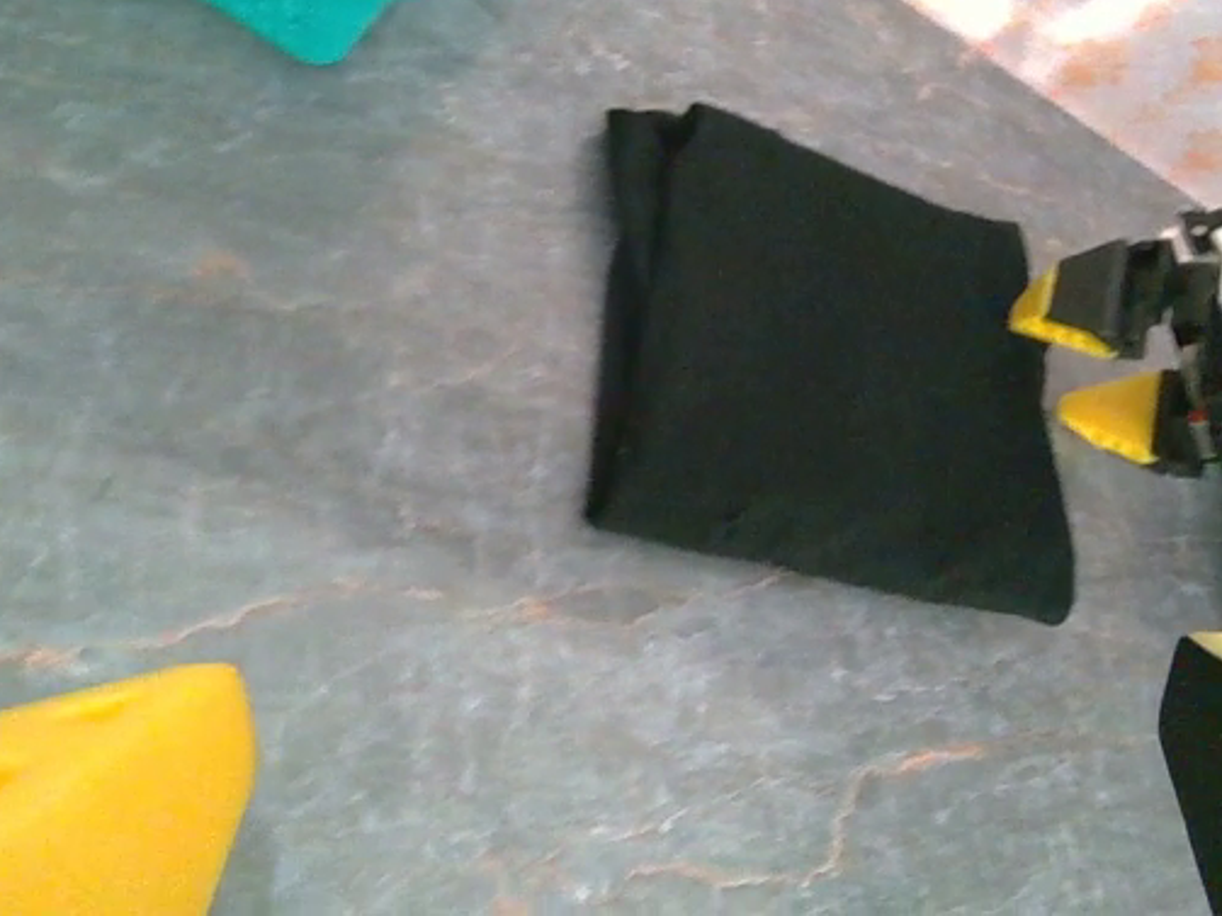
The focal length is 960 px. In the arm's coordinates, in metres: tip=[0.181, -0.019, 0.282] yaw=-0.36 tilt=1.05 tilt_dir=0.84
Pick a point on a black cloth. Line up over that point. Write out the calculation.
Black cloth: pixel (824, 394)
Going straight down, the gripper lands at: (251, 798)
Offset right in the image ≈ 0.218 m
Offset up in the image ≈ 0.179 m
Image right, in the arm's axes = (cos(yaw), sin(yaw)) = (cos(-0.36), sin(-0.36)) = (0.936, -0.352)
Image up, in the arm's axes = (-sin(yaw), cos(yaw)) = (0.352, 0.936)
Move = offset right × image right + offset up × image up = 0.218 × (0.936, -0.352) + 0.179 × (0.352, 0.936) = (0.267, 0.091) m
Target = tip + move = (0.181, -0.019) + (0.267, 0.091) = (0.448, 0.072) m
Length of the move = √(0.267² + 0.091²) = 0.282 m
Lined up already (within 0.02 m)? 0.282 ≥ 0.02, so no
